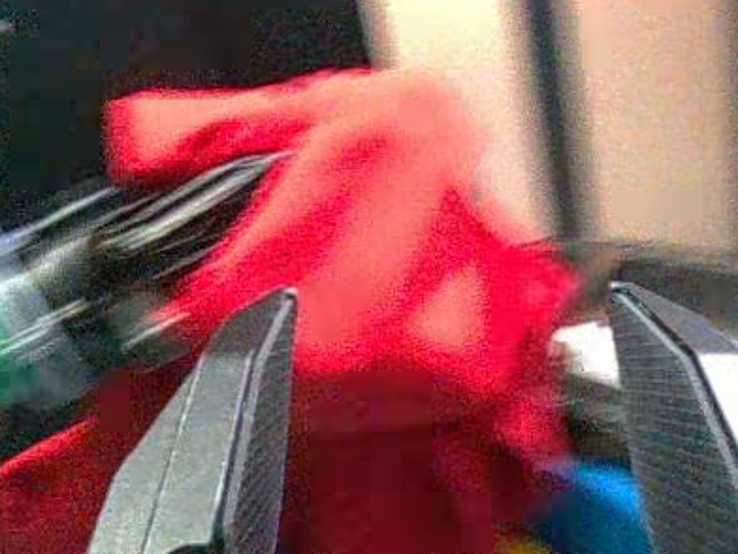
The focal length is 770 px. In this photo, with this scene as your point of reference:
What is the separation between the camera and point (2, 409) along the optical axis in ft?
0.781

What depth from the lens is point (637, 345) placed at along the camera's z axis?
104 millimetres

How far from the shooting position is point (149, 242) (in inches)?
8.74

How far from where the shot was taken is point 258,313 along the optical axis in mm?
103

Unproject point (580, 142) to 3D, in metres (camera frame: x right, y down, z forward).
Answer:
(0.271, -0.172, 0.969)

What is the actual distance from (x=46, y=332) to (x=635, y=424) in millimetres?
179

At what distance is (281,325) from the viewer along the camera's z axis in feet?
0.334

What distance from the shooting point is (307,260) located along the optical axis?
0.622 feet

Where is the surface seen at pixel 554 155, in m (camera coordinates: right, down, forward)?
(0.234, -0.153, 0.959)

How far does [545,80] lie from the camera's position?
3.045ft

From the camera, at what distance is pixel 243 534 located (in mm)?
80

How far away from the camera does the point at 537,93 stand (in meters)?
0.931

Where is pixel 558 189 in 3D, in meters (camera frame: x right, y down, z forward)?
(0.242, -0.112, 0.975)
